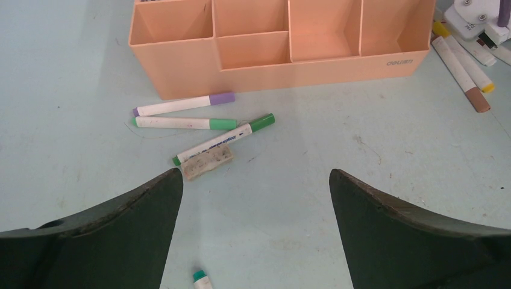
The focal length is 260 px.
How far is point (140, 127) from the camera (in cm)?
30.7
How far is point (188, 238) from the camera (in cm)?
25.2
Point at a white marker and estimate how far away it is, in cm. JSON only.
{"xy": [143, 121], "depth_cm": 29.9}
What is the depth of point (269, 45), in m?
0.30
